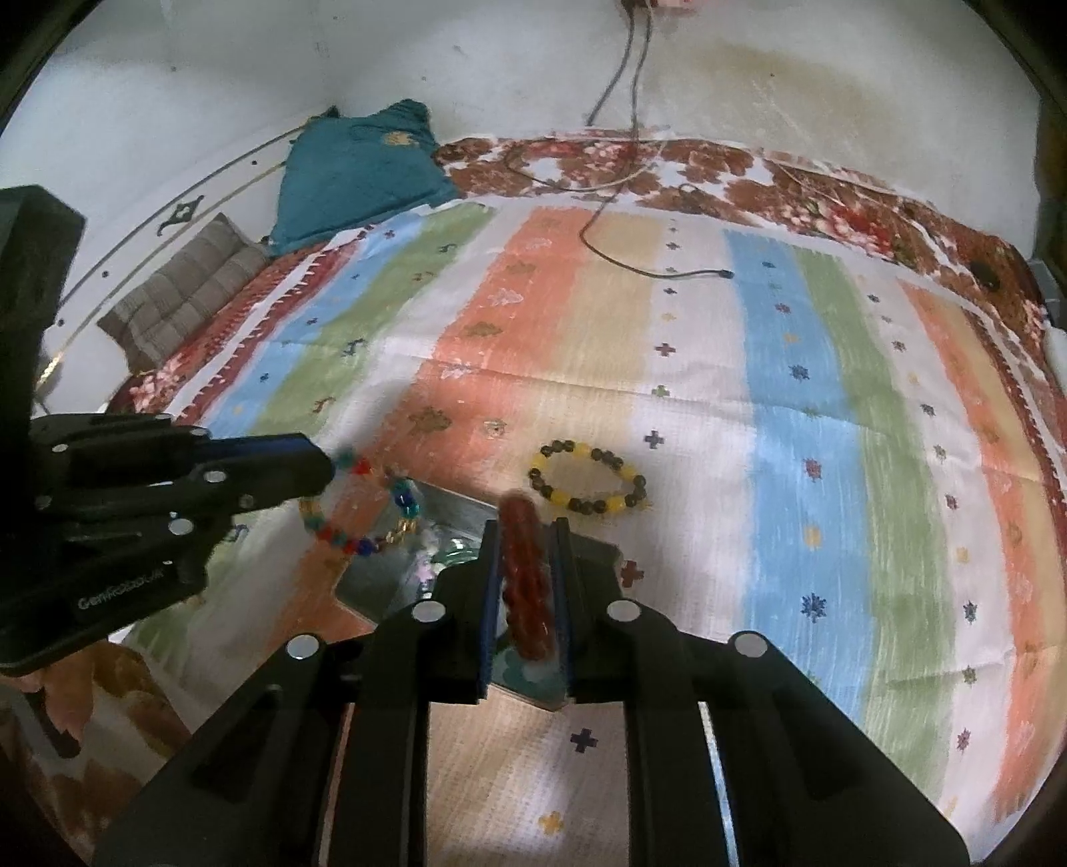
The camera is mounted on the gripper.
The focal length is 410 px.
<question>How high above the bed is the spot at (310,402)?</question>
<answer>It's 0.0 in up.</answer>
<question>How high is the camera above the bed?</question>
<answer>It's 10.4 in up.</answer>
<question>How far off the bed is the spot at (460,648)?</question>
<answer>Its height is 7.2 in.</answer>
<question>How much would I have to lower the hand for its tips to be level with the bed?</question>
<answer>The drop is 5.4 in.</answer>
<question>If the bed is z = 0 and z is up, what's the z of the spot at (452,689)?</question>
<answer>It's 7.3 in up.</answer>
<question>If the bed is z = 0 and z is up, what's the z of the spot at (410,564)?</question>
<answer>It's 0.7 in up.</answer>
